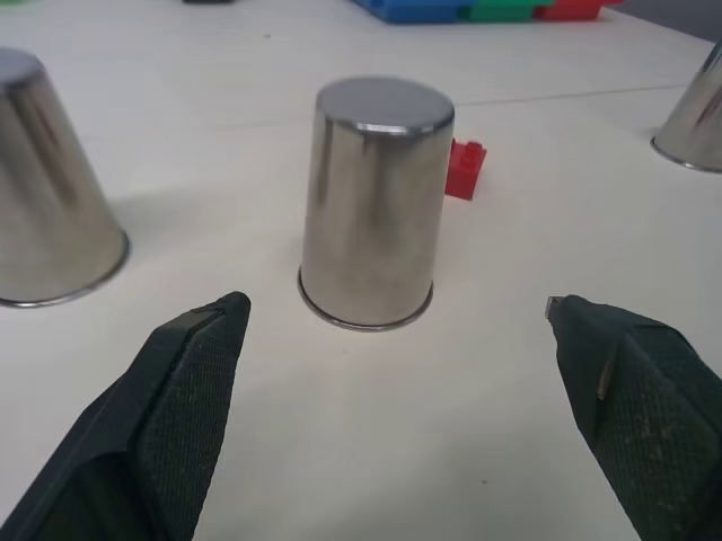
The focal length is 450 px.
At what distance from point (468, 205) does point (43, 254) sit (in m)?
0.210

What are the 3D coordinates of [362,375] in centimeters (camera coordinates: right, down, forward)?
(0.0, 3.9, 16.7)

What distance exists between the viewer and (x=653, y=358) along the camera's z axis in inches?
2.65

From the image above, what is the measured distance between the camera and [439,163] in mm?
156

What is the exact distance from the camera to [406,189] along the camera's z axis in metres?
0.153

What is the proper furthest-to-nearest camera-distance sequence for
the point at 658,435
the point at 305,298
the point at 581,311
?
the point at 305,298 > the point at 581,311 > the point at 658,435

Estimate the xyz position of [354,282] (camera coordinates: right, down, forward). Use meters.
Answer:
(-0.003, 0.004, 0.175)

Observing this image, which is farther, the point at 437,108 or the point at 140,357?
the point at 437,108

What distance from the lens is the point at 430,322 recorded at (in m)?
0.190

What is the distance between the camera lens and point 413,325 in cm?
18.8

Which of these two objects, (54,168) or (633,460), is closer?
(633,460)

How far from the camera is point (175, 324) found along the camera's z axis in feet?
0.263

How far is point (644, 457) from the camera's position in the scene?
6.8cm

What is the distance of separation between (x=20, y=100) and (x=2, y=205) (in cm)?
4.3

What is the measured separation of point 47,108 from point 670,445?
19.7 cm

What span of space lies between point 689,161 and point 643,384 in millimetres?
333

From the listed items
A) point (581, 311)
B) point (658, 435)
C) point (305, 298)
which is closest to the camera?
point (658, 435)

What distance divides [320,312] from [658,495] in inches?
5.52

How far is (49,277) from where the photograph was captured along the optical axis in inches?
7.29

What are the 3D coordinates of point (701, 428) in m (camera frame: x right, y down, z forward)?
(0.044, 0.021, 0.058)

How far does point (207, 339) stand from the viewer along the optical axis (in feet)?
0.259

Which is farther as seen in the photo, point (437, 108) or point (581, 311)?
point (437, 108)

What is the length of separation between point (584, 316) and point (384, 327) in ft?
0.355
